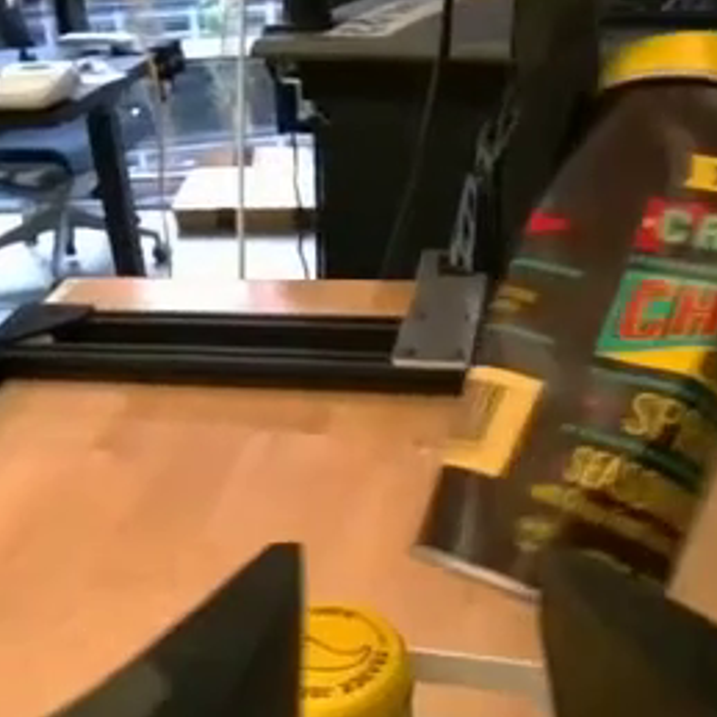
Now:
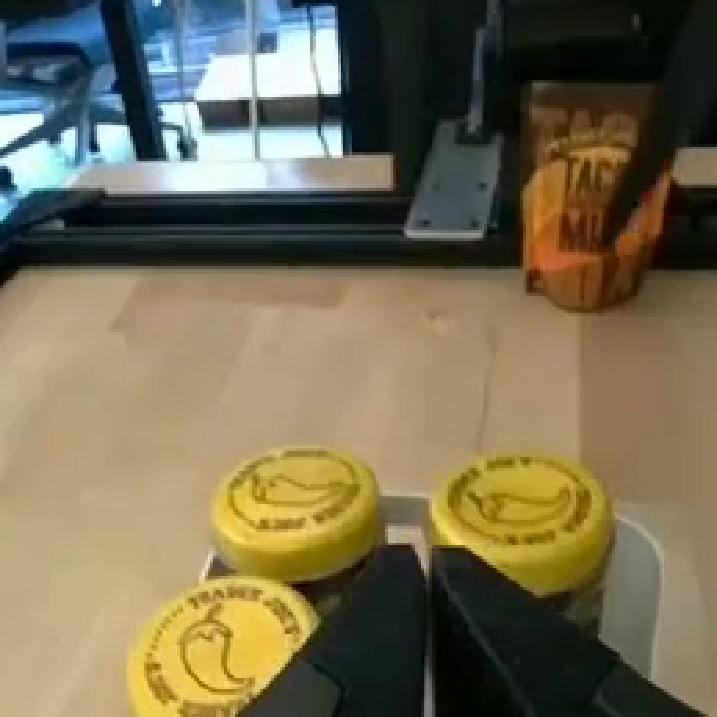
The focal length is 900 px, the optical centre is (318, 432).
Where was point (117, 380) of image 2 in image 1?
[103, 500]
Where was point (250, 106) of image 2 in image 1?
[234, 219]
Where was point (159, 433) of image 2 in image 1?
[146, 557]
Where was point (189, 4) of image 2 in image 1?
[168, 115]
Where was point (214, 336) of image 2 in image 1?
[202, 457]
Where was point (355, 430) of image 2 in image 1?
[345, 559]
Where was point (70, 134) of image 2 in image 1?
[48, 236]
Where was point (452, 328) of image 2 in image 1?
[439, 456]
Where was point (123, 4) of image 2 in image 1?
[109, 119]
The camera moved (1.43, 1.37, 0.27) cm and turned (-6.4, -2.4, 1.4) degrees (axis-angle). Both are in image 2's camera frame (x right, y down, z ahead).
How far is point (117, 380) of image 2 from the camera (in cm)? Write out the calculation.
Same point in image 1: (103, 500)
Lens distortion: small
With the camera's turn undone = (103, 500) rotated by (6.4, 2.4, -1.4) degrees = (143, 404)
Disparity in x = 143 - 117 = 26 px
Pixels from centre = 143 - 318 = -175 px
Depth = (focal length * move right - pixels from centre * move ahead) / disparity = (900 * 1.43 - (-175) * 0.27) / 26 = (1287 - (-47.25)) / 26 = 1334.25 / 26 = 51.3 cm
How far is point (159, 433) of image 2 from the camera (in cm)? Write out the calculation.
Same point in image 1: (146, 557)
Lens distortion: small
With the camera's turn undone = (146, 557) rotated by (6.4, 2.4, -1.4) degrees = (188, 459)
Disparity in x = 188 - 159 = 29 px
Pixels from centre = 188 - 318 = -130 px
Depth = (focal length * move right - pixels from centre * move ahead) / disparity = (900 * 1.43 - (-130) * 0.27) / 29 = (1287 - (-35.1)) / 29 = 1322.1 / 29 = 45.6 cm
